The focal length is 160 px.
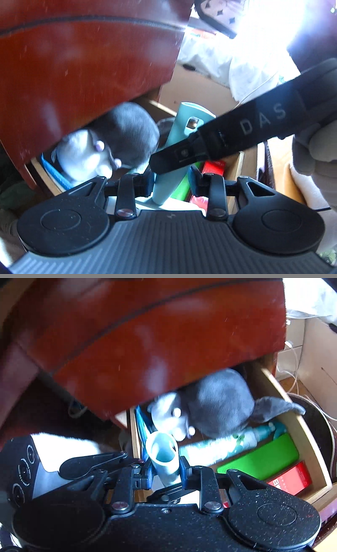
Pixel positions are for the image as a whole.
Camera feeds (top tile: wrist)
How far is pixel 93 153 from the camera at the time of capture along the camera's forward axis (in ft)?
0.771

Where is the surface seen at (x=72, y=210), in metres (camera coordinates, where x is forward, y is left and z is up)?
(0.057, 0.045, -0.032)

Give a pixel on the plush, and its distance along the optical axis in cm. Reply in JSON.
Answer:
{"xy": [126, 135], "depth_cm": 28.2}

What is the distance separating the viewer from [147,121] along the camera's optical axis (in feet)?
1.060

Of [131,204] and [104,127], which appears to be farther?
[104,127]

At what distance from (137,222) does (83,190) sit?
0.151 feet

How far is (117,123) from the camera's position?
0.279 metres

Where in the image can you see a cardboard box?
(196, 89)

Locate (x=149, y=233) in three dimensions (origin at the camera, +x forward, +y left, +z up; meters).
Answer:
(0.052, 0.008, -0.036)

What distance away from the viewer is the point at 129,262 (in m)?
0.038

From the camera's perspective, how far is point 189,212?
6.5 centimetres

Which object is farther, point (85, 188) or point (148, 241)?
point (85, 188)

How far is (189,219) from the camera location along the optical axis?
60 mm

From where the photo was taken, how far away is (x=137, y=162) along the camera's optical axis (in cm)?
28.7

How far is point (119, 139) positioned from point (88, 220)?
0.232 meters

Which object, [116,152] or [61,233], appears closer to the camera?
[61,233]

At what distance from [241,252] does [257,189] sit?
0.176ft

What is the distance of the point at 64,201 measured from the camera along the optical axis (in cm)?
6.1
